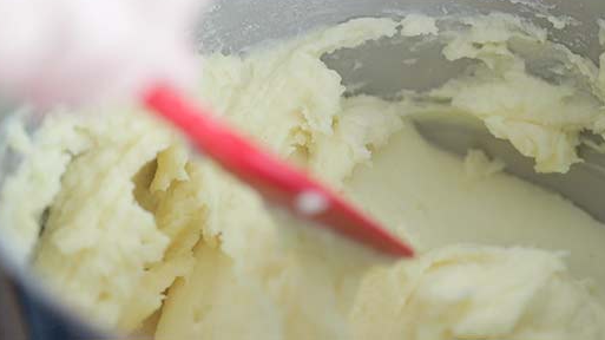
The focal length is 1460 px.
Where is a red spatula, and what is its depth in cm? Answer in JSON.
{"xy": [270, 174], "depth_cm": 49.4}
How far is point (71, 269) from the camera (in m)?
0.635
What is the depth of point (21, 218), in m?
0.604
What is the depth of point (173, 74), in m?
0.491
